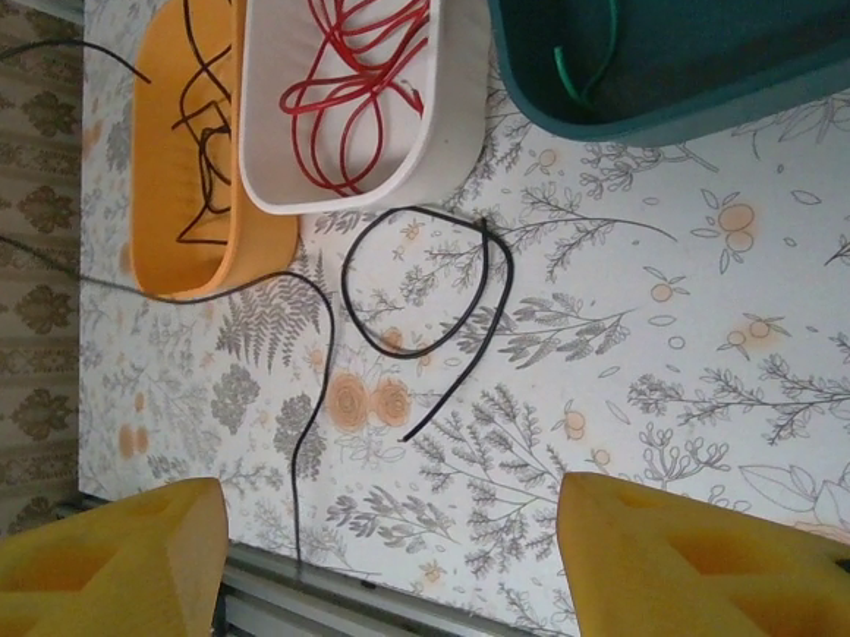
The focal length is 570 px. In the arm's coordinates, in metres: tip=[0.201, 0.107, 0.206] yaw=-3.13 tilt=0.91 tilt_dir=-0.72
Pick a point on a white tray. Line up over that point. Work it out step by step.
White tray: at (431, 150)
Spot straight below the gripper: (717, 407)
Offset right in the image ≈ -0.103 m
Offset up in the image ≈ 0.122 m
Image right, in the arm's axes = (cos(yaw), sin(yaw)) = (cos(-3.13), sin(-3.13)) = (-1.000, -0.012)
Image up, in the arm's axes = (-sin(yaw), cos(yaw)) = (0.012, -1.000)
Move = offset right × image right + offset up × image up = -0.103 × (-1.000, -0.012) + 0.122 × (0.012, -1.000) = (0.104, -0.121) m
Goal = tip + move = (0.201, 0.107) + (0.104, -0.121) = (0.305, -0.014) m
Distance to move = √(0.104² + (-0.121)²) = 0.160 m
Lined up before the move (within 0.02 m)? 0.160 ≥ 0.02, so no
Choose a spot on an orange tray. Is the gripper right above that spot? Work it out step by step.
Orange tray: at (173, 270)
Spot straight below the gripper: (717, 407)
Offset right in the image ≈ -0.401 m
Offset up in the image ≈ 0.099 m
Image right, in the arm's axes = (cos(yaw), sin(yaw)) = (cos(-3.13), sin(-3.13)) = (-1.000, -0.012)
Image up, in the arm's axes = (-sin(yaw), cos(yaw)) = (0.012, -1.000)
Move = offset right × image right + offset up × image up = -0.401 × (-1.000, -0.012) + 0.099 × (0.012, -1.000) = (0.402, -0.094) m
Goal = tip + move = (0.201, 0.107) + (0.402, -0.094) = (0.603, 0.013) m
Distance to move = √(0.402² + (-0.094)²) = 0.413 m
Lined up (within 0.02 m)? 0.413 ≥ 0.02, so no
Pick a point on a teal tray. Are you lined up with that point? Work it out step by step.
Teal tray: at (734, 21)
Spot straight below the gripper: (717, 407)
Offset right in the image ≈ 0.020 m
Offset up in the image ≈ 0.159 m
Image right, in the arm's axes = (cos(yaw), sin(yaw)) = (cos(-3.13), sin(-3.13)) = (-1.000, -0.012)
Image up, in the arm's axes = (-sin(yaw), cos(yaw)) = (0.012, -1.000)
Move = offset right × image right + offset up × image up = 0.020 × (-1.000, -0.012) + 0.159 × (0.012, -1.000) = (-0.018, -0.159) m
Goal = tip + move = (0.201, 0.107) + (-0.018, -0.159) = (0.183, -0.052) m
Distance to move = √((-0.018)² + (-0.159)²) = 0.160 m
Lined up (within 0.02 m)? 0.160 ≥ 0.02, so no
